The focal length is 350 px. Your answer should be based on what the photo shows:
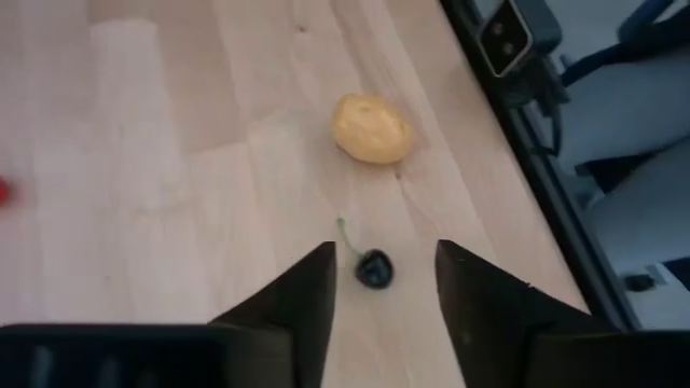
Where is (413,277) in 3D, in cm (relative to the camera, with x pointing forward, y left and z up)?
(23.4, -4.4, -5.4)

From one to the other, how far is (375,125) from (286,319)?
18.2 cm

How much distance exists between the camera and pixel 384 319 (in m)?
0.224

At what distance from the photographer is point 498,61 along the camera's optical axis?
26.8 cm

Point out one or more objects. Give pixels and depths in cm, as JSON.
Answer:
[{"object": "small dark cherry", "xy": [374, 267], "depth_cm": 22.0}, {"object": "tan toy potato", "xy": [372, 128], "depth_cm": 22.7}]

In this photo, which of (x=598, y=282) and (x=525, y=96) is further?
(x=525, y=96)

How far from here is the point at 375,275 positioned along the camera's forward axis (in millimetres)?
219

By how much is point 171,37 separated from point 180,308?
0.678 feet

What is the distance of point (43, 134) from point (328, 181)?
0.658 feet

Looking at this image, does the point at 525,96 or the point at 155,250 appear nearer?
the point at 155,250

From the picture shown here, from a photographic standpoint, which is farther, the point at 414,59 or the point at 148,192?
the point at 414,59

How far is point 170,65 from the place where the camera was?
26.5 centimetres

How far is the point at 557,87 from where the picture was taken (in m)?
0.242

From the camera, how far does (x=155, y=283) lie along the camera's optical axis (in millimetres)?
217

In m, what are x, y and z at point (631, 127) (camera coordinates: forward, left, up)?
(0.560, -0.459, 0.114)

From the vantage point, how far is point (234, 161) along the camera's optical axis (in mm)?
246

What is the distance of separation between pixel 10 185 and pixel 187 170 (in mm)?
112

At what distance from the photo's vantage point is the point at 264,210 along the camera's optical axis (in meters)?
0.238
